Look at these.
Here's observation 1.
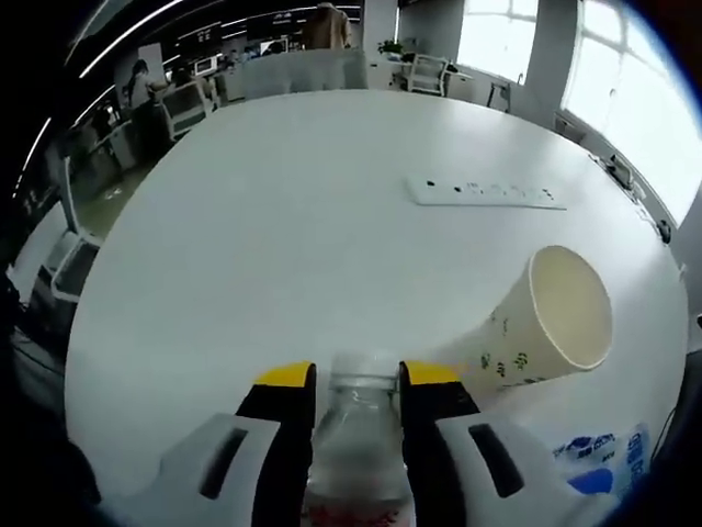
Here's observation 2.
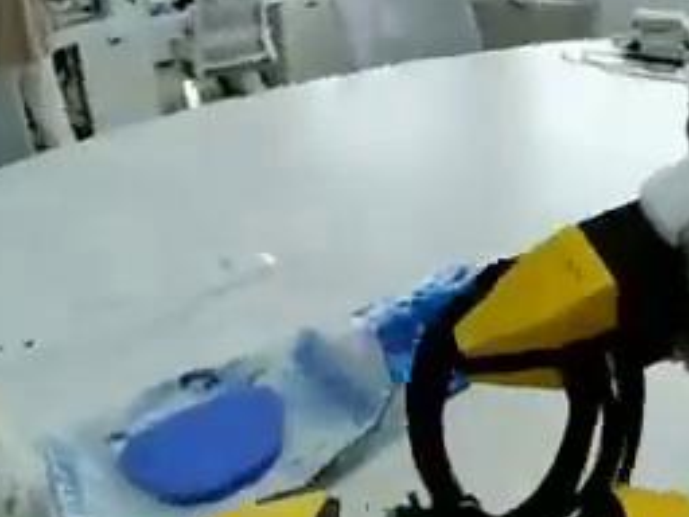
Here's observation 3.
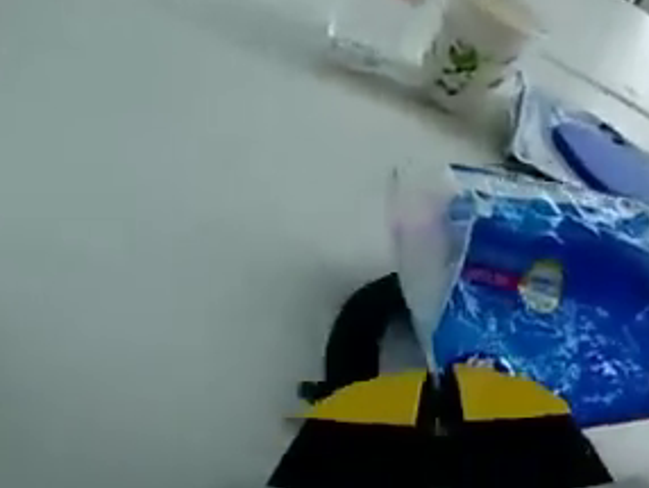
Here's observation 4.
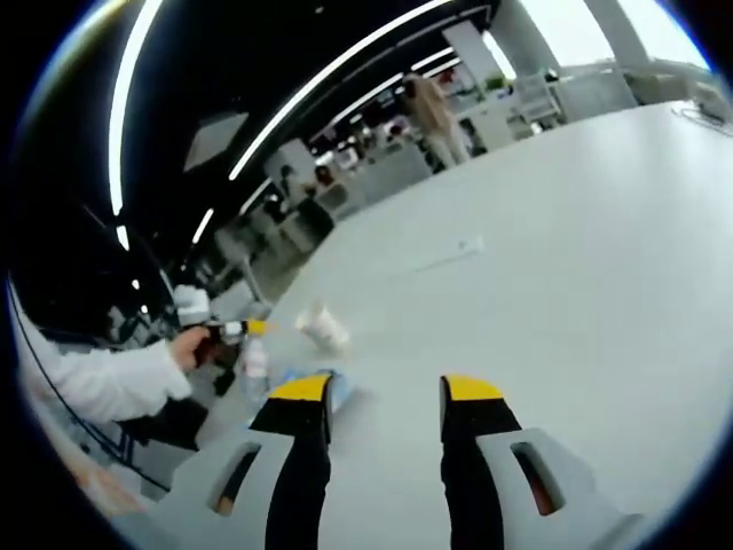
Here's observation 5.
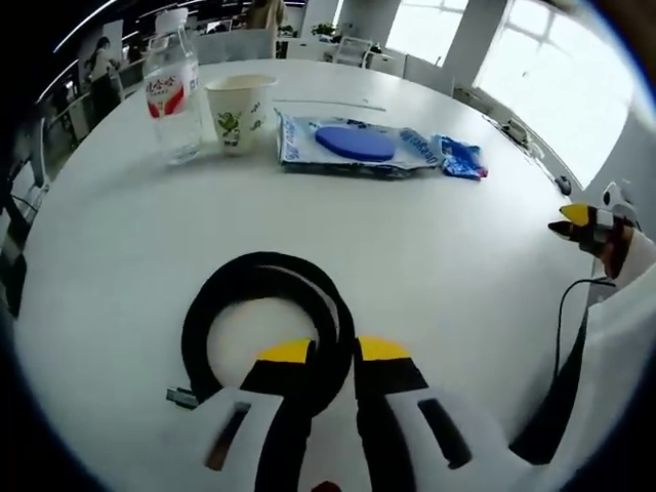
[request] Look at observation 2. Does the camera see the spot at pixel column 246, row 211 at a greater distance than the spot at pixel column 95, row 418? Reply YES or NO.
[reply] YES
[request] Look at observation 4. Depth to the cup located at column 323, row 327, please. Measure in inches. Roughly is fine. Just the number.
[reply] 16
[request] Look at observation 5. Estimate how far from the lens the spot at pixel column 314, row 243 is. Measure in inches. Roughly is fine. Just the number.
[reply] 6
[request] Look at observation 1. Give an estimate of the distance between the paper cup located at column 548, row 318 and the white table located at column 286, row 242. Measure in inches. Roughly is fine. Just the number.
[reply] 8
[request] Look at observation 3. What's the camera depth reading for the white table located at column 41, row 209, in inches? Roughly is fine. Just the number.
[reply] 7
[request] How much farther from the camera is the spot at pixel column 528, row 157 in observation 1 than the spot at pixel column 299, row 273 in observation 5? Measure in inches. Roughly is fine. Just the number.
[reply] 9
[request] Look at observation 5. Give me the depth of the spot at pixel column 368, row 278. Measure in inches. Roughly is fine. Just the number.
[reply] 6
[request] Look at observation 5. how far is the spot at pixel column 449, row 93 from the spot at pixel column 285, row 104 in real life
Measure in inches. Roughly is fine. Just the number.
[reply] 56
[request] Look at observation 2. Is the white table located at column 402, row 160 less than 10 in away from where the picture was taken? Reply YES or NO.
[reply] NO
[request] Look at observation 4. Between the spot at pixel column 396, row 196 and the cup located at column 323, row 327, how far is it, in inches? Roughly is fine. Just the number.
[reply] 29
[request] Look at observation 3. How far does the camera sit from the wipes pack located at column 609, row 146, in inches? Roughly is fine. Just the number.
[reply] 13
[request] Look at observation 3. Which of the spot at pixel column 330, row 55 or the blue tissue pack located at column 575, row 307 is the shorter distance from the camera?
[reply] blue tissue pack located at column 575, row 307
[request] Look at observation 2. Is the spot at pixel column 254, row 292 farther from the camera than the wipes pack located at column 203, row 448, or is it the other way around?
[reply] spot at pixel column 254, row 292
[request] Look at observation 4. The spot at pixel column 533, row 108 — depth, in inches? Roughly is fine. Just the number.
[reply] 78
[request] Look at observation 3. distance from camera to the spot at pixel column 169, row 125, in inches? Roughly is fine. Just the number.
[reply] 9
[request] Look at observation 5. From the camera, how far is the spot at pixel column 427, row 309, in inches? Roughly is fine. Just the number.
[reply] 6
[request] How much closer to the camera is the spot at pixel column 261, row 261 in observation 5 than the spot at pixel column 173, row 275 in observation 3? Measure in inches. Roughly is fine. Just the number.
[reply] 2
